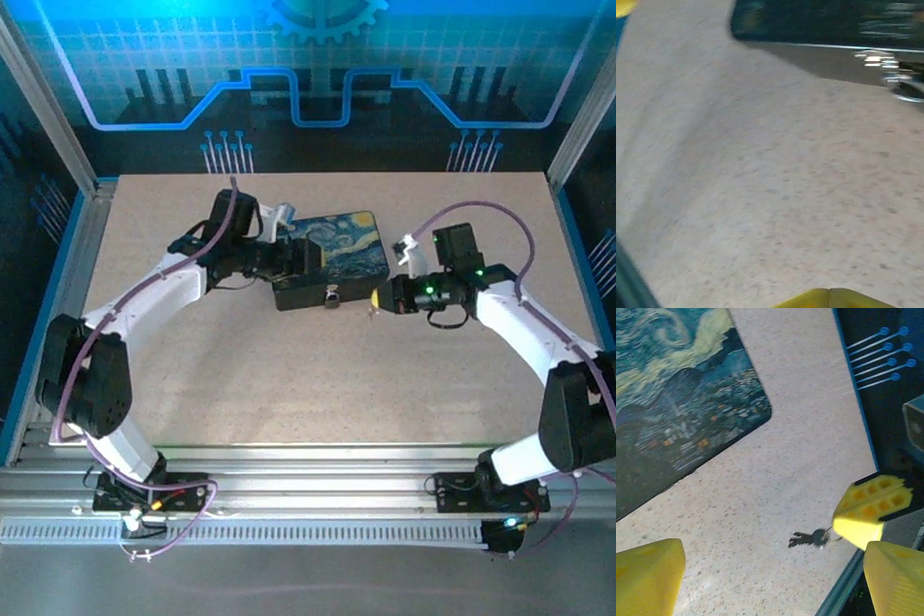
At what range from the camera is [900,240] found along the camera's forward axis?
23.2 centimetres

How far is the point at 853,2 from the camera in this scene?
0.182 m

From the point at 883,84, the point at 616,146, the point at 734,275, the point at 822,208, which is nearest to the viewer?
the point at 883,84

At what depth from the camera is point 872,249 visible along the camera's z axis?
0.247 m

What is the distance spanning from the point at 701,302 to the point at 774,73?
0.230m

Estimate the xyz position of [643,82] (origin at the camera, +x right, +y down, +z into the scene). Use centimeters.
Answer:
(-17.1, -9.7, 55.4)

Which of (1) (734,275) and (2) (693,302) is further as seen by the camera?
(2) (693,302)

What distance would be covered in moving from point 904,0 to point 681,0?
1.343 ft

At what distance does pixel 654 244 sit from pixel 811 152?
0.836ft

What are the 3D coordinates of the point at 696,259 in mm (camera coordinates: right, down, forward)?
(-73, 107, 394)

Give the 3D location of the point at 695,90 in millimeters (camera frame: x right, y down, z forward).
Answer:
(-83, -71, 448)

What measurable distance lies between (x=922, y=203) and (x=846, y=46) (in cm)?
11.0

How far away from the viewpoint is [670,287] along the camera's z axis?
1.379 feet

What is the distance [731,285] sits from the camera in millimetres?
347

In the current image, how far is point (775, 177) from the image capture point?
0.328 meters

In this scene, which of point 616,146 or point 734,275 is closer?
point 734,275

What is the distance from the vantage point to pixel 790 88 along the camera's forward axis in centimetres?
33.1

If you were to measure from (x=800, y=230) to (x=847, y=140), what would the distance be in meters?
0.080

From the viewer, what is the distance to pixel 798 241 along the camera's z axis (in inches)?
11.68

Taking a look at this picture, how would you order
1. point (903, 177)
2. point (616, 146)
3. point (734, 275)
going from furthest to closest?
point (616, 146) > point (734, 275) > point (903, 177)

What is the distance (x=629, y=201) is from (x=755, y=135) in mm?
253

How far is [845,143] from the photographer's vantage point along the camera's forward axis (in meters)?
0.277

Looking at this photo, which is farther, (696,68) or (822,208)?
(696,68)
